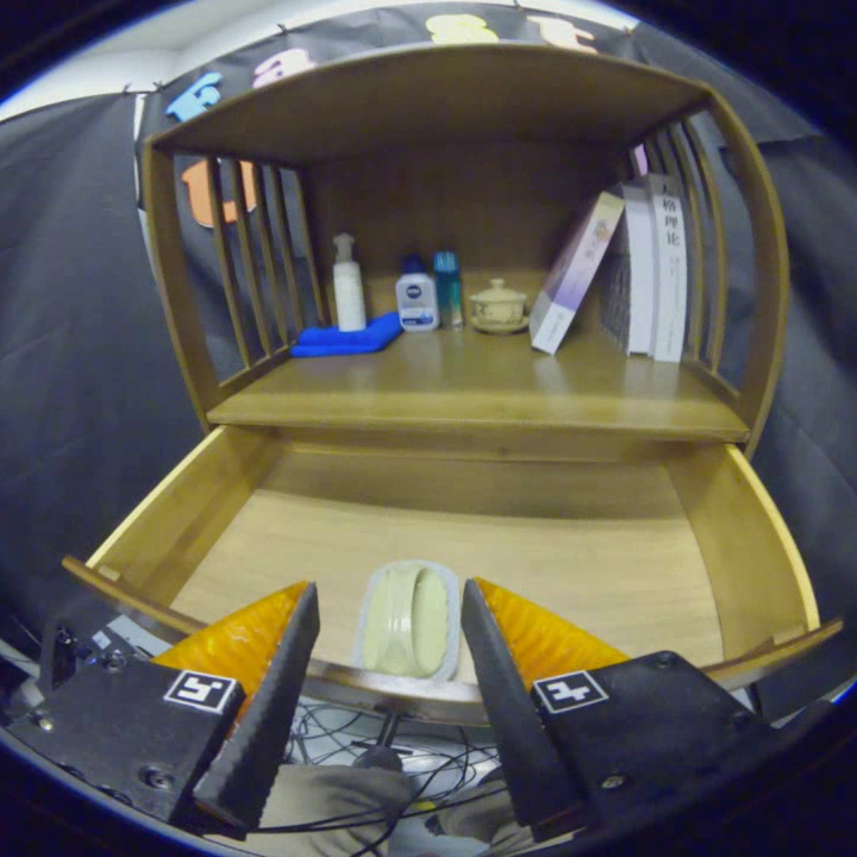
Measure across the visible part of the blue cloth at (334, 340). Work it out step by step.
Physical size ≈ 16.4 cm
Edges: (292, 348), (401, 329)
Apparent size = √((401 − 292)² + (348 − 329)²) = 111 px
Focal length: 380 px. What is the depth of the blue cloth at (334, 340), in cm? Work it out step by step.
Depth = focal length × physical size / apparent size = 380 × 16.4 / 111 = 56.1 cm
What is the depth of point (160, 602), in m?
0.267
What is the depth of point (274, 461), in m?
0.476
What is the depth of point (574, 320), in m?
0.538
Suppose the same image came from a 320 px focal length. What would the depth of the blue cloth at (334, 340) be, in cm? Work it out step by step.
Depth = focal length × physical size / apparent size = 320 × 16.4 / 111 = 47.3 cm
